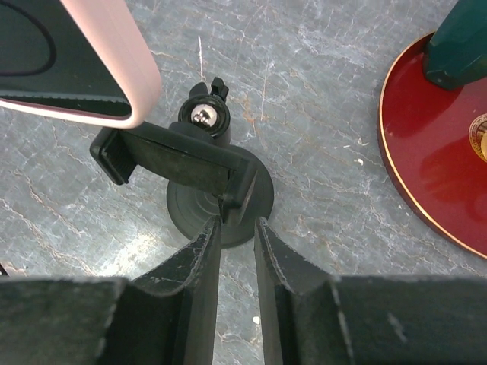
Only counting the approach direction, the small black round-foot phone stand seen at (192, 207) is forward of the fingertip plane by 0.098m.
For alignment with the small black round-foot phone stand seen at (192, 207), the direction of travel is left.
